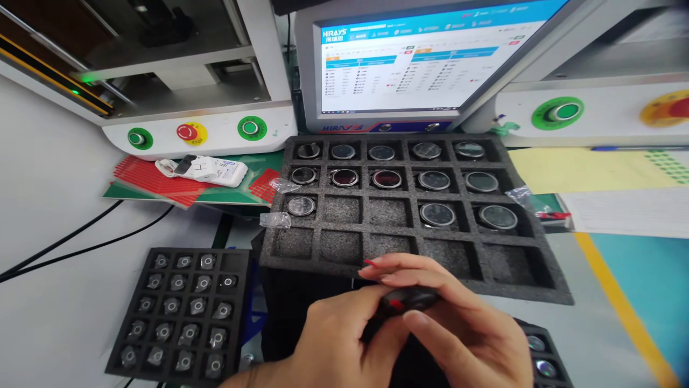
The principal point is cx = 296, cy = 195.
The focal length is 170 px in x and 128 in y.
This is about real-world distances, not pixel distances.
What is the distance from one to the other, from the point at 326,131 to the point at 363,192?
0.19 metres

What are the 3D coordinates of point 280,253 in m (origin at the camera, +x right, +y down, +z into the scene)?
(-0.024, 0.120, 0.266)

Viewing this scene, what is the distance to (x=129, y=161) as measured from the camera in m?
0.43

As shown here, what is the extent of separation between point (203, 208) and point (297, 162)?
0.62 m

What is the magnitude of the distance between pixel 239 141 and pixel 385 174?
28.7cm

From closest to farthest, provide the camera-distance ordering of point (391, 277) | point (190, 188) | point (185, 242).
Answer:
point (391, 277), point (190, 188), point (185, 242)

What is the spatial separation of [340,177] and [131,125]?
53.0cm

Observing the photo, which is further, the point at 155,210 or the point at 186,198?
the point at 155,210

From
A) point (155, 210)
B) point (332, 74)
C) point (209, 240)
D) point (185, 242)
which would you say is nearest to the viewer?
point (332, 74)

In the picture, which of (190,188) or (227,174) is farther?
(190,188)

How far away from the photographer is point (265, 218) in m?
0.28

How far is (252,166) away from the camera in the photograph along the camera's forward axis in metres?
0.37

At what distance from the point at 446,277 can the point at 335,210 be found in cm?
17.0

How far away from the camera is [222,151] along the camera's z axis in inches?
14.31

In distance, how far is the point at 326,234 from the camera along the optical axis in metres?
0.27

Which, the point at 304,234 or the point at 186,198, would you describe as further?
the point at 186,198

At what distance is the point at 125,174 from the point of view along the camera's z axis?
0.41m

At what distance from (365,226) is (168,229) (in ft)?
2.21

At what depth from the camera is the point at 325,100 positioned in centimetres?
28.4

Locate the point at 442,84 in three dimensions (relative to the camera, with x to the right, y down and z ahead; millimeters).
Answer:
(201, -202, 238)

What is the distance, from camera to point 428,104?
275 mm

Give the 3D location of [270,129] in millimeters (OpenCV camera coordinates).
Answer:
(-50, -166, 332)

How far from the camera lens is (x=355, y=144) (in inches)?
12.72
